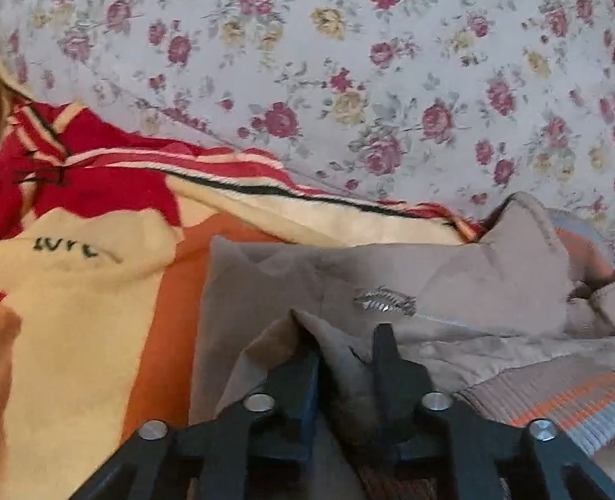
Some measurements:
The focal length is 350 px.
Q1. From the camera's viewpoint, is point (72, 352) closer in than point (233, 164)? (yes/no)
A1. Yes.

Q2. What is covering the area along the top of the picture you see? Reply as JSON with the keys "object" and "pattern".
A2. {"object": "cloth", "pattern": "floral"}

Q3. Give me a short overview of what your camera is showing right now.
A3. Several pieces of fabric lie in a loose pile on a pale cloth printed with small flowers. There is a grey-brown piece in the middle and a yellow, red and orange one to the left. My dark gripper reaches in from the bottom edge, over the grey-brown fabric.

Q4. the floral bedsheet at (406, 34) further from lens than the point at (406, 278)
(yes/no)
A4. Yes.

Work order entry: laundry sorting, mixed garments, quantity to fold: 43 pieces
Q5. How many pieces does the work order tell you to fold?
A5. The work order says to fold 43 pieces.

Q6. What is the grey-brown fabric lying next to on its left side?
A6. It is lying next to a yellow, orange and red piece of fabric.

